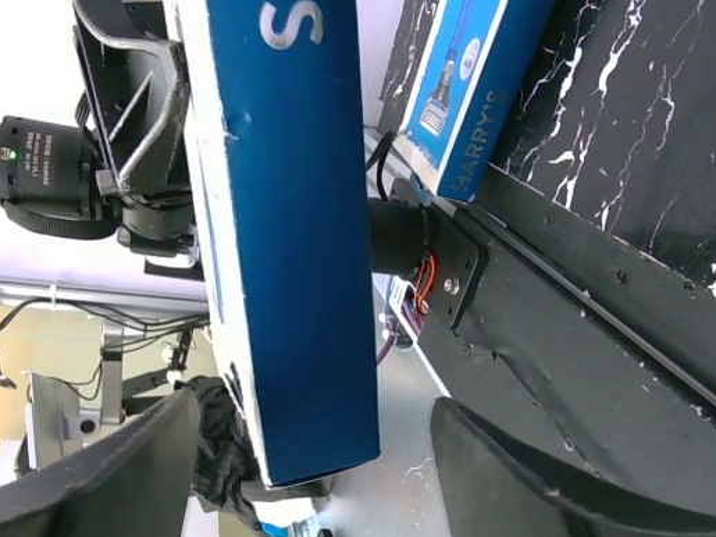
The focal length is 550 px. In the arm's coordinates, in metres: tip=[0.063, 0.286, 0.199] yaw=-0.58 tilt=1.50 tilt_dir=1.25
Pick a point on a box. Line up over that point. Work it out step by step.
Box: pixel (481, 41)
Spot straight below the gripper: (309, 410)
Error right in the picture ~ -0.072 m, after correcting for the viewing angle (in raw pixels, the point is right of the landing spot)
Error up in the picture ~ 0.295 m
Picture right, in the arm's axes = (cos(yaw), sin(yaw)) = (cos(-0.58), sin(-0.58)) = (0.836, -0.548)
Picture up, in the arm's axes = (-sin(yaw), cos(yaw)) = (0.548, 0.836)
Move = error right * picture right + error up * picture up = -0.072 * (0.836, -0.548) + 0.295 * (0.548, 0.836) = (0.101, 0.286) m
Target = tip + move = (0.063, 0.286) + (0.101, 0.286) = (0.164, 0.572) m
Distance to move = sqrt(0.101**2 + 0.286**2) = 0.303 m
Lined up before the move (within 0.02 m)? 0.303 >= 0.02, so no
